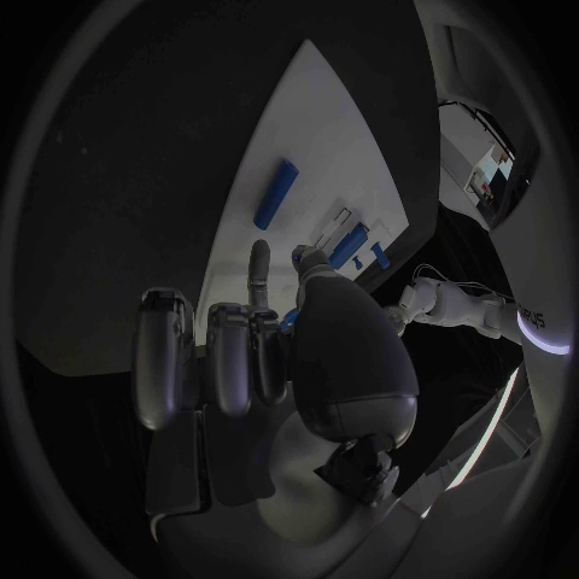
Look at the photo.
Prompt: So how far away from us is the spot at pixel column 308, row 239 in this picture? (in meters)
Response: About 0.202 m.

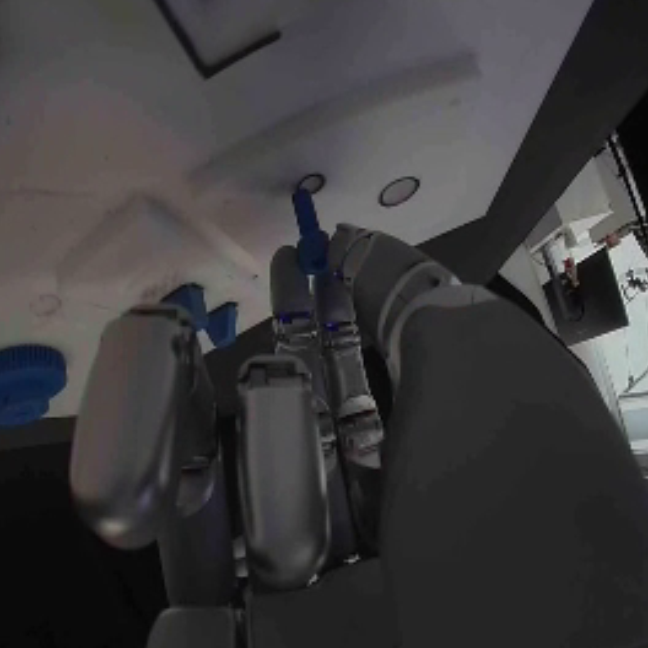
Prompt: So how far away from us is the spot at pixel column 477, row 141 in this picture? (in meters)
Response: About 0.149 m.

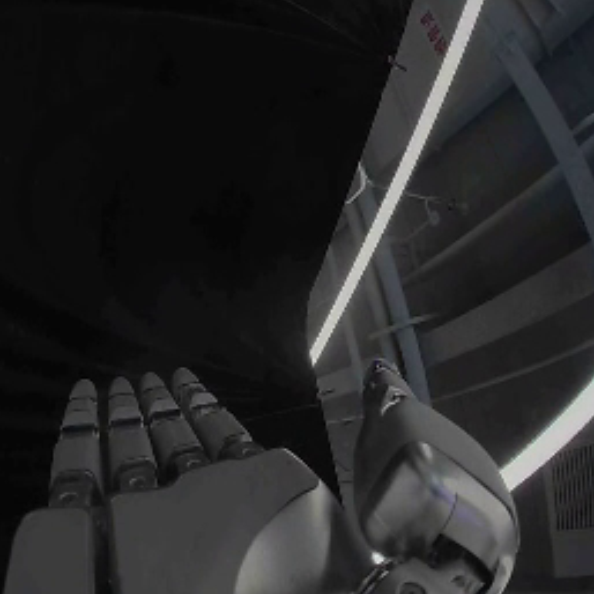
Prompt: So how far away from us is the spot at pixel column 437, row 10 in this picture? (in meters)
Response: About 1.948 m.

